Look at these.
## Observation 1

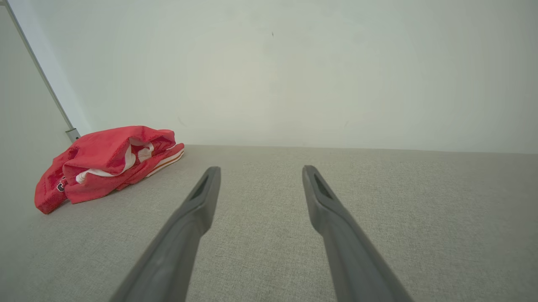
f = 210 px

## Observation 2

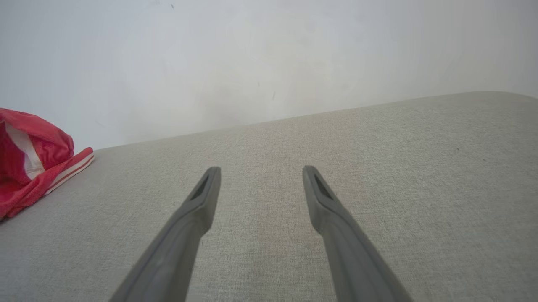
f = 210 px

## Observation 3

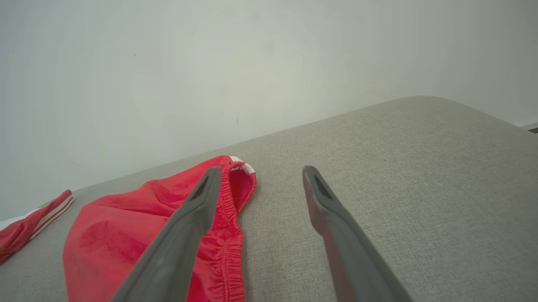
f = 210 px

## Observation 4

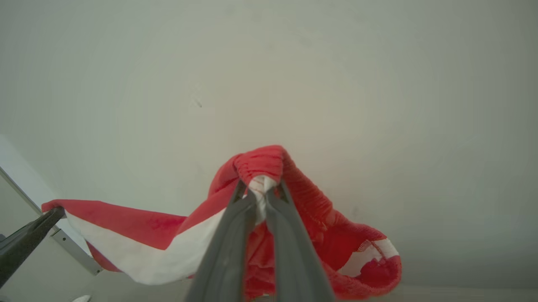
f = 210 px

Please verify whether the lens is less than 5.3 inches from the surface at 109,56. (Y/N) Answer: N
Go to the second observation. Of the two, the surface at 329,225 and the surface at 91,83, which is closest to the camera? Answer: The surface at 329,225 is in front.
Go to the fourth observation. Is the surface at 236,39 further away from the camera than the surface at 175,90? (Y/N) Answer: N
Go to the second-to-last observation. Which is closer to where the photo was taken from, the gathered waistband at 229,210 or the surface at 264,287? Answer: It looks like the surface at 264,287 is nearer.
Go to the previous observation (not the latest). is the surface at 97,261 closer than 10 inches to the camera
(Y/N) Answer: Y
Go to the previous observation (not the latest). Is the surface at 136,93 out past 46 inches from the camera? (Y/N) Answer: N
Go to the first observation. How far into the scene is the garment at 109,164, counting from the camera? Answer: Looks like 12.8 inches.
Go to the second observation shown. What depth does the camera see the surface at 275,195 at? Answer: The depth is 8.2 inches.
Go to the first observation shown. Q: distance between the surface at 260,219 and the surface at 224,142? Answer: approx 19.0 inches
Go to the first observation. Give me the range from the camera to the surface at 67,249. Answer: Around 10.4 inches.
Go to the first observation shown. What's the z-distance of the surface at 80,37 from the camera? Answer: Depth: 28.7 inches.
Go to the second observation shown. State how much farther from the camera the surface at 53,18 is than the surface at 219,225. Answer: Depth difference is 10.9 inches.
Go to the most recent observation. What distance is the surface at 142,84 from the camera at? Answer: 12.1 inches.
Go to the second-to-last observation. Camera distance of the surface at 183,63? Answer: I'd estimate 19.7 inches.
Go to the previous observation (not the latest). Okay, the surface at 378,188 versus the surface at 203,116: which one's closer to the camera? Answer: The surface at 378,188, by the look of it.
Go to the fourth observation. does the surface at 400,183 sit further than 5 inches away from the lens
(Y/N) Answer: Y
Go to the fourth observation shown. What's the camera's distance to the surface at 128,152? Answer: It's 16.5 inches away.
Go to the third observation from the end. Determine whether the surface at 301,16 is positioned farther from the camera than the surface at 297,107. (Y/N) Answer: N
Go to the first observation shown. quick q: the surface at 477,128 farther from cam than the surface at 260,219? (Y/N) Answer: Y
